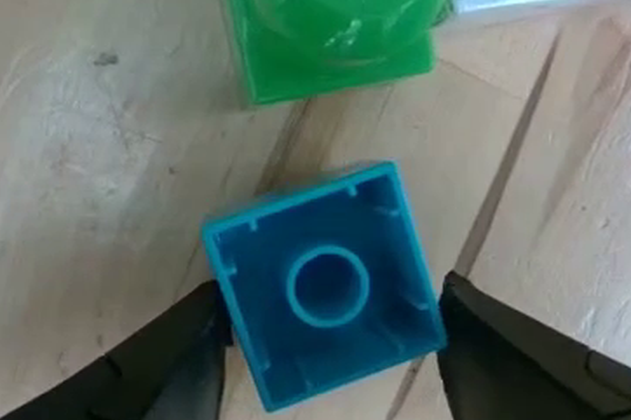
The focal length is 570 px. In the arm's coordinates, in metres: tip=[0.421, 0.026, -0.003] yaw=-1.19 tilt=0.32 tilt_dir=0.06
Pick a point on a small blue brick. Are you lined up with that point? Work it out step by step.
Small blue brick: at (325, 284)
Going straight down, the gripper lands at: (341, 309)
Offset right in the picture ≈ -0.004 m
Offset up in the picture ≈ 0.006 m
Picture right, in the arm's axes = (cos(yaw), sin(yaw)) = (cos(-1.19), sin(-1.19)) = (0.372, -0.928)
Picture up, in the arm's axes = (-sin(yaw), cos(yaw)) = (0.928, 0.372)
Move = offset right * picture right + offset up * picture up = -0.004 * (0.372, -0.928) + 0.006 * (0.928, 0.372) = (0.004, 0.006) m
Target = tip + move = (0.421, 0.026) + (0.004, 0.006) = (0.425, 0.032) m
Distance to move = sqrt(0.004^2 + 0.006^2) = 0.007 m
Lined up (within 0.02 m)? 0.007 < 0.02, so yes
